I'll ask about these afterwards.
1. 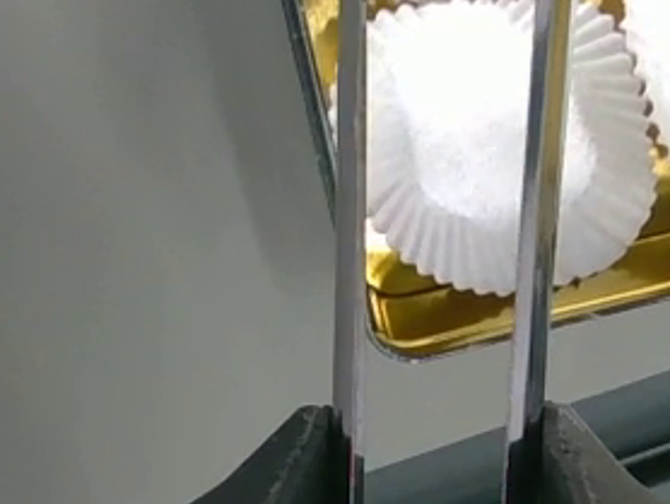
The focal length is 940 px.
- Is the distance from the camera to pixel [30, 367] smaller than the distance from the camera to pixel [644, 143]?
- nope
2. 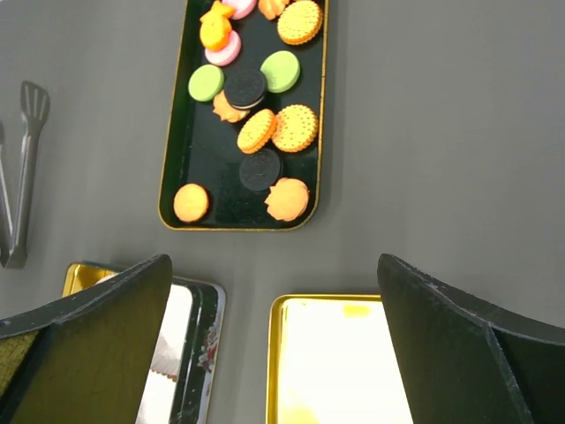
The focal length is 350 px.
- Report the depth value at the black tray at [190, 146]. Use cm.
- roughly 40.0 centimeters
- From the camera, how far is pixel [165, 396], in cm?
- roughly 32.3 centimeters
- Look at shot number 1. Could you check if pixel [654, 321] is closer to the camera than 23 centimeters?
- nope
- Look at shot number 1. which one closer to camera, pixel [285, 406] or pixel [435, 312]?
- pixel [435, 312]
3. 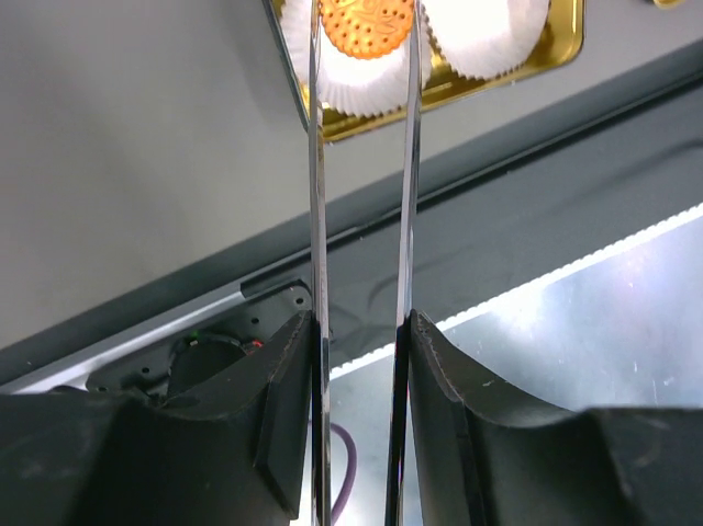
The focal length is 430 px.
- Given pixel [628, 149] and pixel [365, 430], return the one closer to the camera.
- pixel [628, 149]
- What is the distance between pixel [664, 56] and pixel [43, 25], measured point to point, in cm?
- roughly 42.2 centimeters
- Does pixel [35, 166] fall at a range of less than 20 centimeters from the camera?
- nope
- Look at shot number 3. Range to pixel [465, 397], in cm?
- roughly 7.4 centimeters
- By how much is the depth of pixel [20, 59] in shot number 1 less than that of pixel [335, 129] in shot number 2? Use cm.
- 7.4 centimeters
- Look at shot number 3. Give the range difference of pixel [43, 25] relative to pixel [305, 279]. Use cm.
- roughly -11.9 centimeters
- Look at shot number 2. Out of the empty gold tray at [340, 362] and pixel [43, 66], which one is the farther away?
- pixel [43, 66]
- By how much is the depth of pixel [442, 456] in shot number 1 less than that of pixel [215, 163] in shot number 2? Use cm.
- 7.3 centimeters
